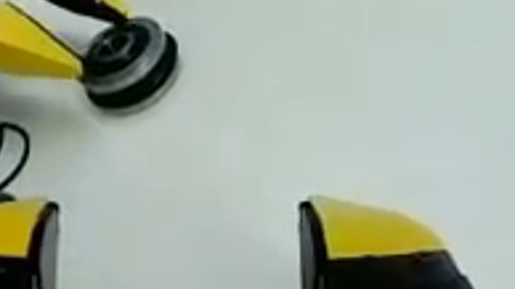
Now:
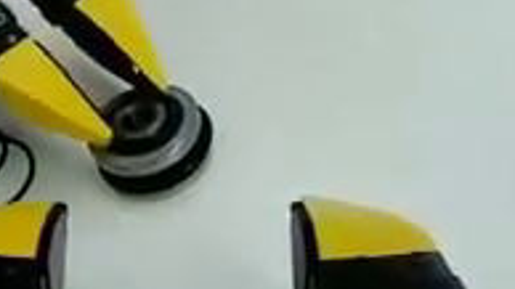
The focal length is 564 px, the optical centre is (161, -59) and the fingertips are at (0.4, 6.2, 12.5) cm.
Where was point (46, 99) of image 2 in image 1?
[22, 44]
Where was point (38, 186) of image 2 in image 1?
[32, 159]
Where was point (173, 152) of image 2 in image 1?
[142, 66]
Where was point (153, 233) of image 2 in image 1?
[135, 151]
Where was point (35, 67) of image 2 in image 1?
[11, 23]
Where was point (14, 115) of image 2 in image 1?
out of view
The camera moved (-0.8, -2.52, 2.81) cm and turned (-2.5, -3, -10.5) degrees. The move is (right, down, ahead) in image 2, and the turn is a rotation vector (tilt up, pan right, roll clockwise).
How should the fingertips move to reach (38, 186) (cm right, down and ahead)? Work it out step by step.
In image 1: (32, 159)
Lens distortion: too large to triangulate
Depth ≈ 20.1 cm
Right of the camera ≈ -4.8 cm
Down from the camera ≈ 9.6 cm
Offset = (right, down, depth) − fingertips = (-4.8, 9.6, 20.1) − (0.4, 6.2, 12.5) = (-5.2, 3.4, 7.6) cm
Is that point where the fingertips would close? no
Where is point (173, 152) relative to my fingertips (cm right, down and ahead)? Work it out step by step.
In image 1: (142, 66)
Lens distortion: too large to triangulate
Depth ≈ 18.1 cm
Right of the camera ≈ 0.4 cm
Down from the camera ≈ 7.2 cm
Offset = (right, down, depth) − fingertips = (0.4, 7.2, 18.1) − (0.4, 6.2, 12.5) = (0.0, 1.0, 5.6) cm
Is that point where the fingertips would close? no
